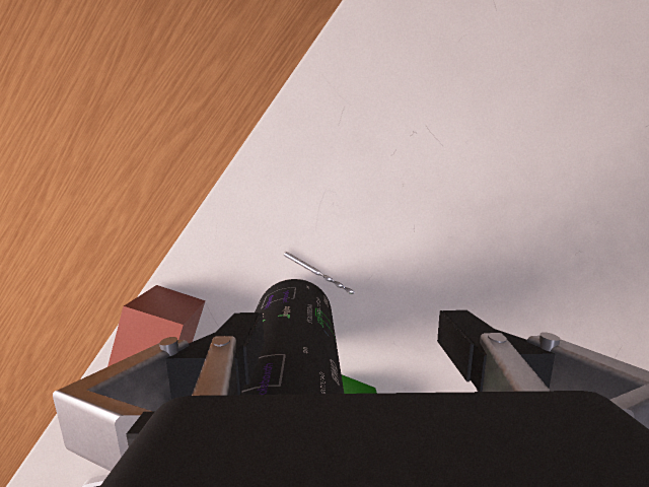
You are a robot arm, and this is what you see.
1. Give the depth of pixel 72,177 relative to the camera. A rough figure will do. Tell me briefly.
Close to 96 cm.
2. how far away is pixel 637,123 from the camera in this shot
A rough figure will do. Tell me briefly.
Around 19 cm.
3. How far is pixel 218,134 away from the block @ 155,321? A rough figure will do. Tell me briefly.
Around 93 cm.
